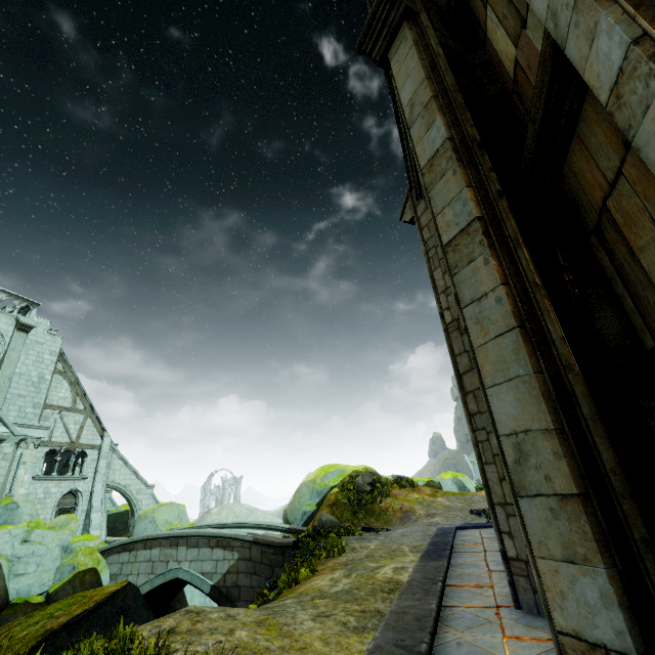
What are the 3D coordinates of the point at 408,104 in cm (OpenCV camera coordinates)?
(113, -309, 455)

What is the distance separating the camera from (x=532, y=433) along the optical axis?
247cm

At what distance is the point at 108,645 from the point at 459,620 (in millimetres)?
4613

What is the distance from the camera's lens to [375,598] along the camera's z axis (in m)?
6.38

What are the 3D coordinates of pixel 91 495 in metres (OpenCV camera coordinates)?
(-16.83, 12.01, 23.36)

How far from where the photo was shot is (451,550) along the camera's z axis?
9.12 metres

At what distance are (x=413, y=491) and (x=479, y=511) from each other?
4.77 m

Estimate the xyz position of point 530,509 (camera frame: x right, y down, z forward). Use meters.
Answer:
(1.50, 1.35, 2.43)

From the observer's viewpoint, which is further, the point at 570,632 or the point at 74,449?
the point at 74,449

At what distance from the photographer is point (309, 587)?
824 cm

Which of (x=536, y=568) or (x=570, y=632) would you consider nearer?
(x=570, y=632)

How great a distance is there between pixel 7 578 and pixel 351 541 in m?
16.2

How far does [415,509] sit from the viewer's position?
1714 centimetres

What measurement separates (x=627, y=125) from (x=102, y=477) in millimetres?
31551

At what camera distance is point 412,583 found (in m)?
6.22

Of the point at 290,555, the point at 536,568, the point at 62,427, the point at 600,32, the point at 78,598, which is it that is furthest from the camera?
the point at 62,427

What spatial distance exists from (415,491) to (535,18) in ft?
71.0

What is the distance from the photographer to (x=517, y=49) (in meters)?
3.67

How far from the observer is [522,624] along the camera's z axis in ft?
14.7

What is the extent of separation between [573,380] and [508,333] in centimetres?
57

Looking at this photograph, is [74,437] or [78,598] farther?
[74,437]

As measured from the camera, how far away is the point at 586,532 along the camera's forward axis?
2.09m

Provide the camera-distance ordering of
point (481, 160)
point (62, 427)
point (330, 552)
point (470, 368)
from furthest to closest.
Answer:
point (62, 427)
point (330, 552)
point (470, 368)
point (481, 160)
